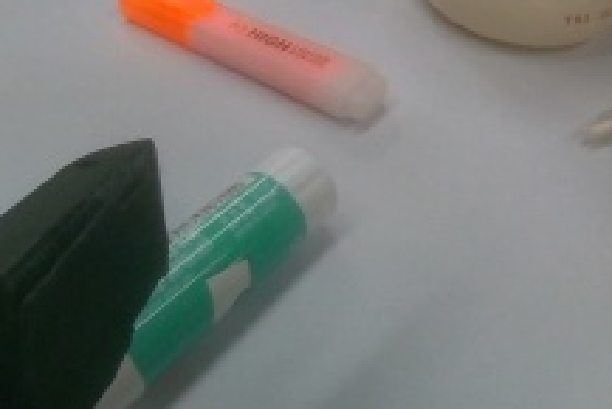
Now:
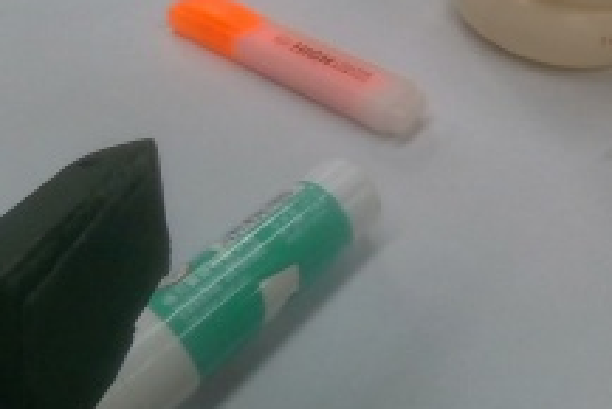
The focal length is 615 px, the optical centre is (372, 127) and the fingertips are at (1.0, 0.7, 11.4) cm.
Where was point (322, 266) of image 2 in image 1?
[275, 261]
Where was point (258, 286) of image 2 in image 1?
[205, 283]
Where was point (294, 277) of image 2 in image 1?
[244, 273]
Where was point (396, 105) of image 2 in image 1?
[355, 91]
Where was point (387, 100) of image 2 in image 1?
[346, 85]
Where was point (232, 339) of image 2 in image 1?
[179, 340]
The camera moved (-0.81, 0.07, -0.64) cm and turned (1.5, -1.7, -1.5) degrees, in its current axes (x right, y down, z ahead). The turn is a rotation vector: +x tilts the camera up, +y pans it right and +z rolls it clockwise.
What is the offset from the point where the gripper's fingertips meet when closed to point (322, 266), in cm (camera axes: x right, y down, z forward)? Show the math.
Same point in image 1: (275, 261)
Lens distortion: small
Without the rotation = (275, 261) rotated by (-1.5, 1.7, 1.5) degrees = (289, 275)
Disparity in x = 289 − 322 = -33 px
Pixels from centre = 289 − 372 = -83 px
Depth = (focal length × move right − pixels from centre × move ahead) / disparity = (615 × (-0.81) − (-83) × (-0.64)) / (-33) = (-498.15 − 53.12) / (-33) = -551.27 / (-33) = 16.7 cm
Right of the camera = (x − centre x) × depth / focal length = (322 − 372) × 16.7 / 615 = -1.4 cm
Down from the camera = (y − centre y) × depth / focal length = (266 − 127) × 16.7 / 615 = 3.8 cm
Offset = (right, down, depth) − fingertips = (-1.4, 3.8, 16.7) − (1.0, 0.7, 11.4) = (-2.4, 3.1, 5.3) cm
Is that point where the fingertips would close? no
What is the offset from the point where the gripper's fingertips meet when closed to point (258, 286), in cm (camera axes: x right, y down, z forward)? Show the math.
Same point in image 1: (205, 283)
Lens distortion: small
Without the rotation = (205, 283) rotated by (-1.5, 1.7, 1.5) degrees = (219, 295)
Disparity in x = 219 − 258 = -39 px
Pixels from centre = 219 − 372 = -153 px
Depth = (focal length × move right − pixels from centre × move ahead) / disparity = (615 × (-0.81) − (-153) × (-0.64)) / (-39) = (-498.15 − 97.92) / (-39) = -596.07 / (-39) = 15.3 cm
Right of the camera = (x − centre x) × depth / focal length = (258 − 372) × 15.3 / 615 = -2.8 cm
Down from the camera = (y − centre y) × depth / focal length = (286 − 127) × 15.3 / 615 = 4.0 cm
Offset = (right, down, depth) − fingertips = (-2.8, 4.0, 15.3) − (1.0, 0.7, 11.4) = (-3.8, 3.3, 3.9) cm
Is that point where the fingertips would close? no
